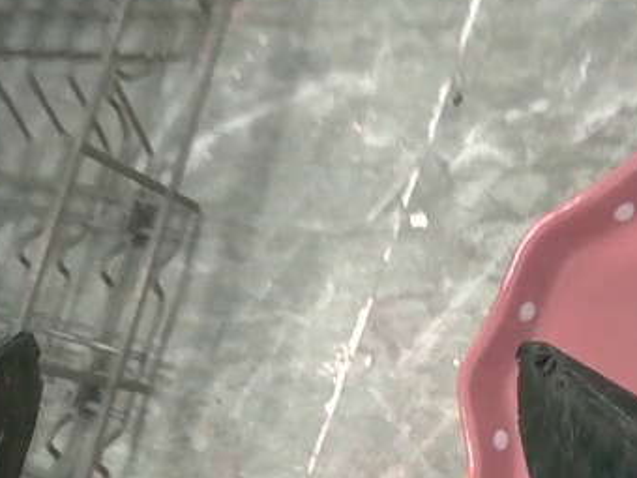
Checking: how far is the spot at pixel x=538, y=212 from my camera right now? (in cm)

About 31.6 cm

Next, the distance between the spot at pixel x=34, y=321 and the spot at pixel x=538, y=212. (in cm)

About 25.4 cm

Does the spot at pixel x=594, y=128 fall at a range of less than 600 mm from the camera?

Yes

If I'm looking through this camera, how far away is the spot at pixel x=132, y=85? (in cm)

About 42.6 cm

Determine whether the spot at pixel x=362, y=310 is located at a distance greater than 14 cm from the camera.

Yes

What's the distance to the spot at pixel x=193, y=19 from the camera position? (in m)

About 0.420 m

